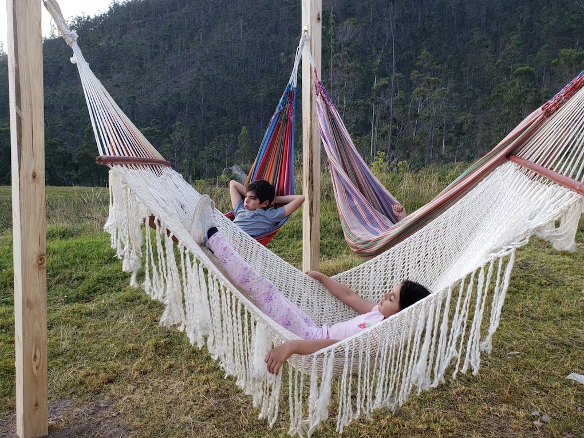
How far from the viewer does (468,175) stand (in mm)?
1701

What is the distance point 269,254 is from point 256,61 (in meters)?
20.6

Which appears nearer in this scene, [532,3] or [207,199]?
[207,199]

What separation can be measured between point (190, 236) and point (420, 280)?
82cm

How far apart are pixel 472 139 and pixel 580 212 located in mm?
15540

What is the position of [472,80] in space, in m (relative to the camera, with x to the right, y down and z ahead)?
(6.86, -5.25, 18.48)

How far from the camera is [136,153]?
162 cm

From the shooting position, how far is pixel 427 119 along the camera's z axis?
15.6 metres

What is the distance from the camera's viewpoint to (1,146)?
48.8 feet

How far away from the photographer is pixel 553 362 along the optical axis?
6.28 feet

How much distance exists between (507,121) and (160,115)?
12.0 meters

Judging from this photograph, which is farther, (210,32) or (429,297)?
(210,32)

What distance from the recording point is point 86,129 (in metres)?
16.0

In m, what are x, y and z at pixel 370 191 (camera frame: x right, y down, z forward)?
(0.33, -0.12, 2.08)

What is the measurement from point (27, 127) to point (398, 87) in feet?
56.3

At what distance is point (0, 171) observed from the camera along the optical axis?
14666mm

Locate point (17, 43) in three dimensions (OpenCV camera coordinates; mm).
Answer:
(-739, -472, 1359)

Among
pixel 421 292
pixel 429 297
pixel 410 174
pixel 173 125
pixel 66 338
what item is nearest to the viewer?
pixel 429 297

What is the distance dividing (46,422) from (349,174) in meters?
1.40

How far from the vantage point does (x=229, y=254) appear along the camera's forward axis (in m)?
1.65

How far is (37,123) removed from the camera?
141cm

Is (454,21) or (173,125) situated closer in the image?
(173,125)

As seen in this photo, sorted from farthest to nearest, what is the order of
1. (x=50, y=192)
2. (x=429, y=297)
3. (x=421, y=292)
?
(x=50, y=192) → (x=421, y=292) → (x=429, y=297)
